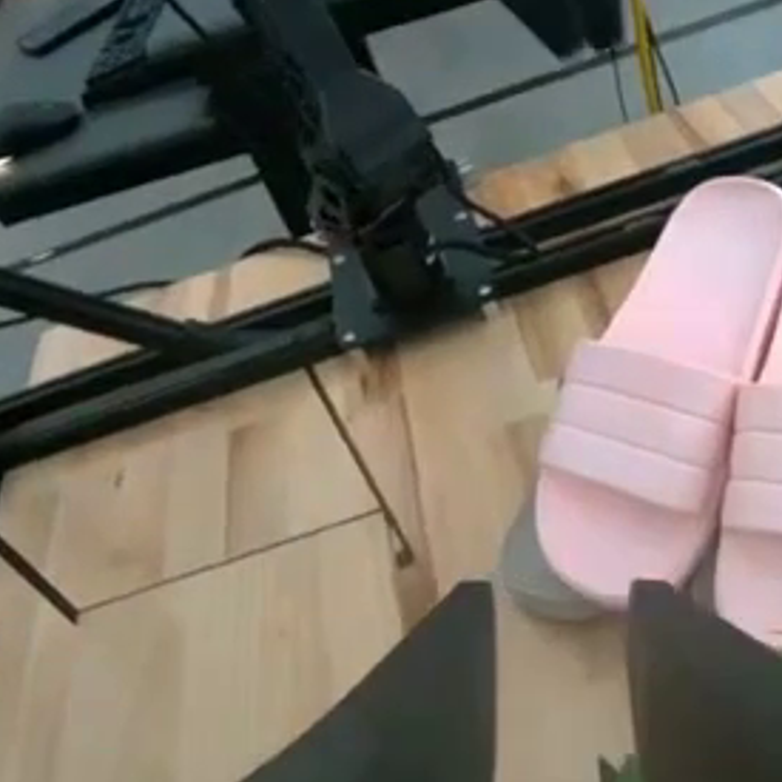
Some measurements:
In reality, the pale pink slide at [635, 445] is 0.09 meters wide.
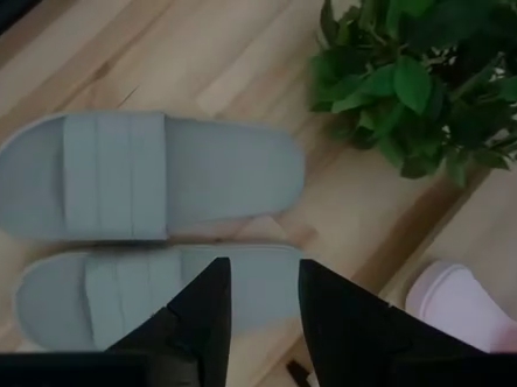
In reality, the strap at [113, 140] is 0.07 meters wide.
